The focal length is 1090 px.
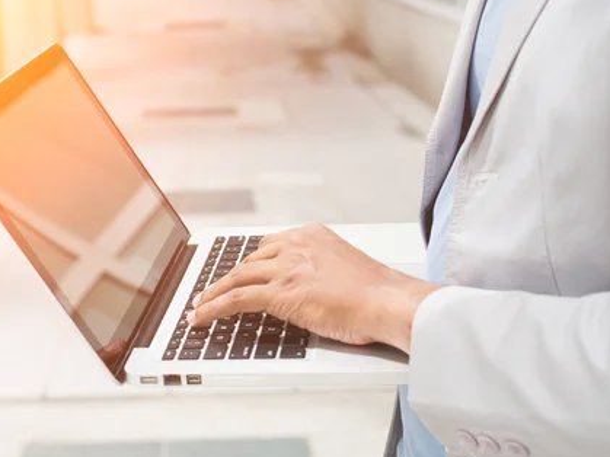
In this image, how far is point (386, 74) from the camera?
7.27 metres

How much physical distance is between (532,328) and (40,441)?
5.69ft

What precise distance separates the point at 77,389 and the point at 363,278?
5.97 feet

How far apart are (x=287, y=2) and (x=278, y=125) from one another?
15.9ft

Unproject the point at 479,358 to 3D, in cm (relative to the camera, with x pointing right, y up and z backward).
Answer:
(10, -7, -63)

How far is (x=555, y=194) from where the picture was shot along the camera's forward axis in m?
0.63

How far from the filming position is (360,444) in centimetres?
217

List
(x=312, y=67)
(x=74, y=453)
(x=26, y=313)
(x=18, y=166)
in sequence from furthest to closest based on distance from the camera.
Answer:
(x=312, y=67) → (x=26, y=313) → (x=74, y=453) → (x=18, y=166)

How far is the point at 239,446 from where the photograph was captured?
217cm

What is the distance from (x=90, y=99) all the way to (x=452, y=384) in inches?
25.4

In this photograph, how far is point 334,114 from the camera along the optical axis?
594cm

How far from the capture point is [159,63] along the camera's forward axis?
7878 mm

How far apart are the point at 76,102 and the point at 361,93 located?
217 inches

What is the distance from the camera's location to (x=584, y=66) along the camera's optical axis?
606mm

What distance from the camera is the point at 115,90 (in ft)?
22.0

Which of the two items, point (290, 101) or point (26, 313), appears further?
point (290, 101)

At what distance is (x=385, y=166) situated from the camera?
4.69 meters

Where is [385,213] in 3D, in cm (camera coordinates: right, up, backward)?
(29, 6, -393)

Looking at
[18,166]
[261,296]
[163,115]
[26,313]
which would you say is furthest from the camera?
[163,115]

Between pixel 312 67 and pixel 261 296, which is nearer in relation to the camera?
pixel 261 296

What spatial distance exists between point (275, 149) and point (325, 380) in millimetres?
4355

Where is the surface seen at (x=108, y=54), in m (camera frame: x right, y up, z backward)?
(-1.51, 1.34, -8.35)
